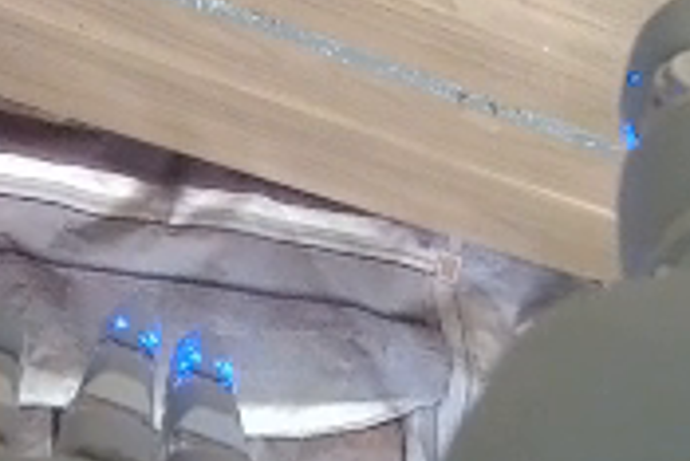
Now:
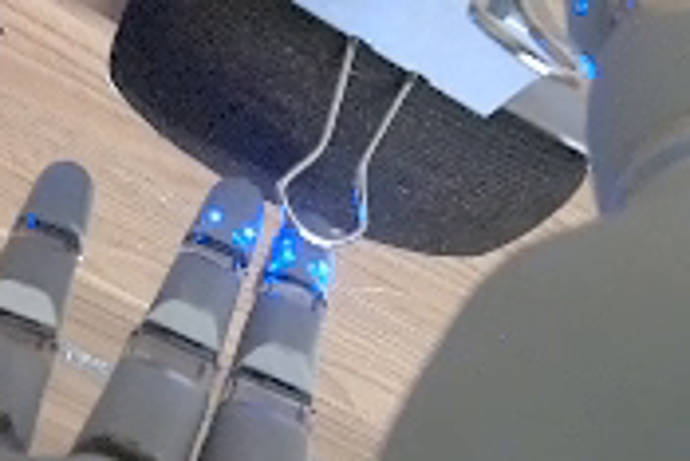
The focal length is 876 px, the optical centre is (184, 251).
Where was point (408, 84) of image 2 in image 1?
out of view
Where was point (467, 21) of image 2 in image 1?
out of view
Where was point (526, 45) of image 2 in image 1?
out of view
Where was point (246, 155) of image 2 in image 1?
out of view
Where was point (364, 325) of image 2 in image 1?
out of view
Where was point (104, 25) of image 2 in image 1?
out of view
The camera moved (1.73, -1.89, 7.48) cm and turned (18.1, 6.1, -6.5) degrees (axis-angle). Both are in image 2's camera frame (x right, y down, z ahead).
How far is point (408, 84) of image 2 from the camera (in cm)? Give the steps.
In image 1: out of view, so can't triangulate
Depth ≈ 18.7 cm
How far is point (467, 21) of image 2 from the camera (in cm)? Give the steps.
In image 1: out of view, so can't triangulate
Depth ≈ 16.8 cm
